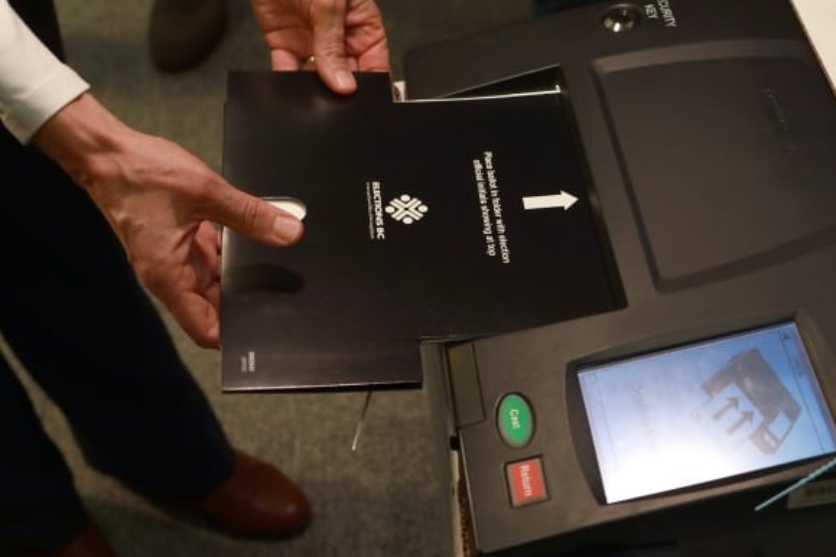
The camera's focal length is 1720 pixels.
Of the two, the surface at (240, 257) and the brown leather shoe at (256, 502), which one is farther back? The brown leather shoe at (256, 502)
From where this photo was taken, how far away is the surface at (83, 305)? 6.0ft
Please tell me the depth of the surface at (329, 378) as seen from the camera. 4.4ft
